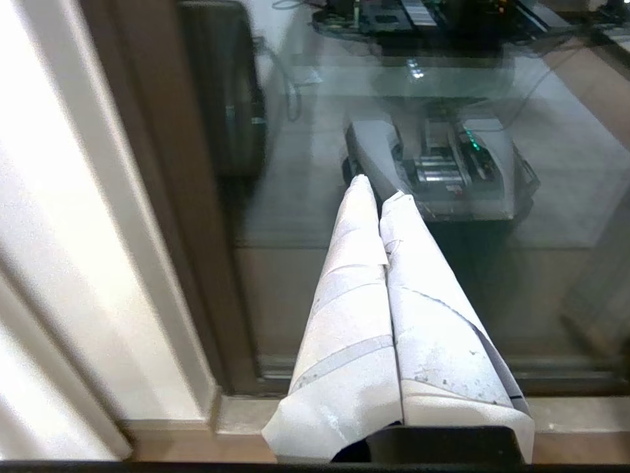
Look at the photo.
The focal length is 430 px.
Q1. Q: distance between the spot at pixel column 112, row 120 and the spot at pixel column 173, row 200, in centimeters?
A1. That's roughly 13.2 cm.

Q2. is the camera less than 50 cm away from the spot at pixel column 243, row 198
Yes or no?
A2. no

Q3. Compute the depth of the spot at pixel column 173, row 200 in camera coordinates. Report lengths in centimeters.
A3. That's 62.4 cm.

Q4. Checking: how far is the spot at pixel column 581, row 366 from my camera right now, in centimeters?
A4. The depth is 96.2 cm.

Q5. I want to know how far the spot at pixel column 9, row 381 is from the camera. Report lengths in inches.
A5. It's about 22.0 in away.

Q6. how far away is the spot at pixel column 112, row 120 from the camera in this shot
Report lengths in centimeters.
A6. Around 54.1 cm.

